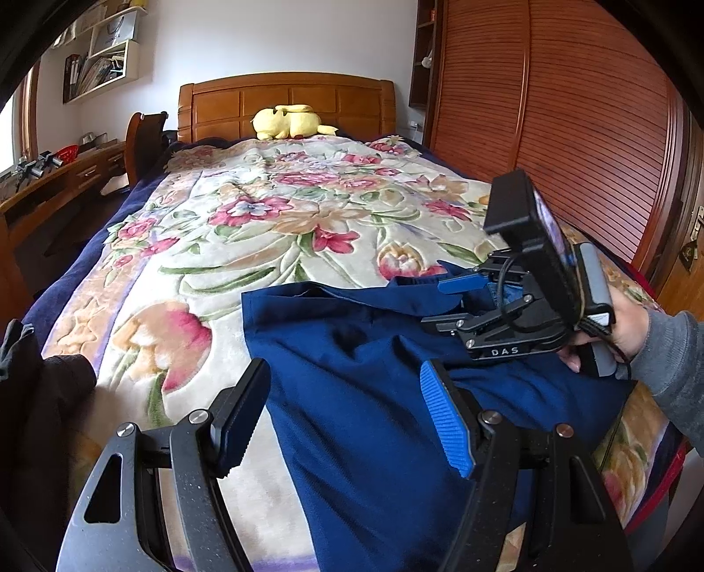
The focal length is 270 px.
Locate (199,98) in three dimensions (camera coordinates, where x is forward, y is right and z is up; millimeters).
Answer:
(1158, -902, 1213)

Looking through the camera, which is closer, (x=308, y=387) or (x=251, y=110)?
(x=308, y=387)

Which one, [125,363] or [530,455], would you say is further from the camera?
[125,363]

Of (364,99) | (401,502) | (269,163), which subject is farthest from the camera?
(364,99)

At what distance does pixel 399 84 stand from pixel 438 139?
2.085ft

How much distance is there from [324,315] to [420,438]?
0.162 m

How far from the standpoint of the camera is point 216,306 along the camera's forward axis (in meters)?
0.333

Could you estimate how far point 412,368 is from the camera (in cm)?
23.2

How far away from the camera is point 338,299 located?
0.295m

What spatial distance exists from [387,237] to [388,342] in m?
0.312

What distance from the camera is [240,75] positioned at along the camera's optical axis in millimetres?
1179

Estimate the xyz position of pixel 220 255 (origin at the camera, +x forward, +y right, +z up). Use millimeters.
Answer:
(434, -219, 70)

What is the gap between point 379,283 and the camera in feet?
1.304

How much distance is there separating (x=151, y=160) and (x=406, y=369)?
4.473 ft

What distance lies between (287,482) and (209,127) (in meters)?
1.783

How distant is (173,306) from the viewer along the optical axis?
1.067ft

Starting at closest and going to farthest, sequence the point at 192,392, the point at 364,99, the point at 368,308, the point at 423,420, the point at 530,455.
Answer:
the point at 530,455
the point at 423,420
the point at 192,392
the point at 368,308
the point at 364,99

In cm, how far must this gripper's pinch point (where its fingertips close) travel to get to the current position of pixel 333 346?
12.6

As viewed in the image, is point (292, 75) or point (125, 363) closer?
point (125, 363)

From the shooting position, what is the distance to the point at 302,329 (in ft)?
0.915

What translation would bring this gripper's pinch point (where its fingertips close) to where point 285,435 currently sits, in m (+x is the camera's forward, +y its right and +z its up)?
(0.052, -0.045, -0.071)

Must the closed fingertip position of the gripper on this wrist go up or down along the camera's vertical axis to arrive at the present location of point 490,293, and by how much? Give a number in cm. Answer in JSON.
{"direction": "up", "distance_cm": 3.7}

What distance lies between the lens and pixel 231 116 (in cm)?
128.2

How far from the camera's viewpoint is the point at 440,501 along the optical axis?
0.141 metres

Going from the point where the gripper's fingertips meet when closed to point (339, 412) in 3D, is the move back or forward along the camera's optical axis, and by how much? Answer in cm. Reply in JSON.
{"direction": "forward", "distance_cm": 7.1}

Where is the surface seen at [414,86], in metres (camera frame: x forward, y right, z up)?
(1.483, 0.490, 1.503)

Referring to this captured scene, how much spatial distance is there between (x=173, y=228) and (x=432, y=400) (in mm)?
656
